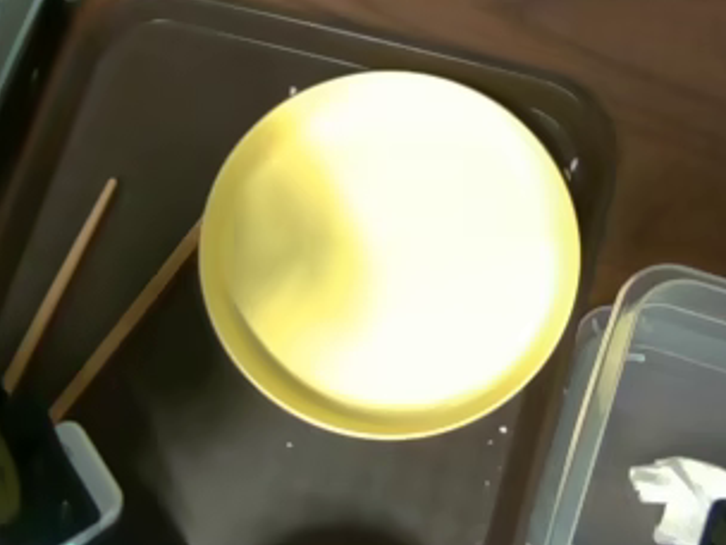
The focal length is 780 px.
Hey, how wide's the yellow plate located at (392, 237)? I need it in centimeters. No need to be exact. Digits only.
18
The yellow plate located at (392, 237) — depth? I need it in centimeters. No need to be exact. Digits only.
40
